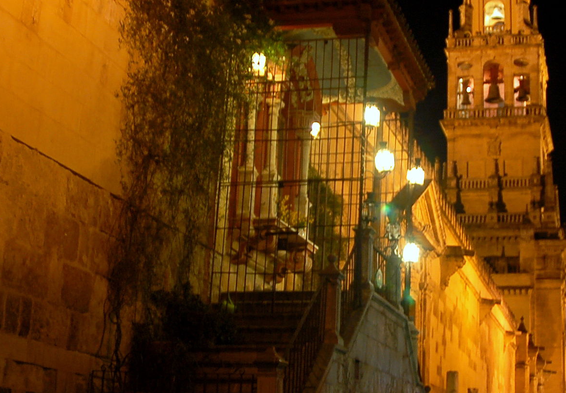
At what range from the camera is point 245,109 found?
16.1 m

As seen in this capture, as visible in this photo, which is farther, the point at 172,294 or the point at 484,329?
the point at 484,329

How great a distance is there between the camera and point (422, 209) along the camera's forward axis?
25.9 meters

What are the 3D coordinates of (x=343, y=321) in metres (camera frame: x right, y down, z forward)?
(0.88, 1.83, 14.26)

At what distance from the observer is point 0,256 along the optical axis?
10.2m

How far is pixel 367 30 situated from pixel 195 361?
6.37 meters

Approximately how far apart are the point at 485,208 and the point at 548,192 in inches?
158

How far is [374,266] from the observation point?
52.5 feet

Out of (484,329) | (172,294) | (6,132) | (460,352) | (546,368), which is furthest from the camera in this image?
(546,368)

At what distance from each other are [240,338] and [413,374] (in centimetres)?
503

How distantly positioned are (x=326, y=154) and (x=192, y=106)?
6.35 m

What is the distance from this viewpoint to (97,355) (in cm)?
1193

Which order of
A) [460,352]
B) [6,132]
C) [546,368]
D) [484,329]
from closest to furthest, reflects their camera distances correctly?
[6,132]
[460,352]
[484,329]
[546,368]

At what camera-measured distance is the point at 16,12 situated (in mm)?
10573

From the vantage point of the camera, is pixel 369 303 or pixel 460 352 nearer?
pixel 369 303

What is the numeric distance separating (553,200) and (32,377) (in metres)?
52.2

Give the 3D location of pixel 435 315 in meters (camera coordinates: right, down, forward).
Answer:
(4.35, 3.40, 27.61)

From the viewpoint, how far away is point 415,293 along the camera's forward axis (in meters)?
24.7

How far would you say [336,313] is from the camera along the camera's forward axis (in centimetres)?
1326

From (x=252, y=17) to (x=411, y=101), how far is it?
4568 millimetres

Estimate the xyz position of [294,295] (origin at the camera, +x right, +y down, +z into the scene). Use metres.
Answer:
(0.20, 1.56, 15.49)

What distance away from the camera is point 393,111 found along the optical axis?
2005 cm

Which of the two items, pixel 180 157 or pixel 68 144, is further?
pixel 180 157
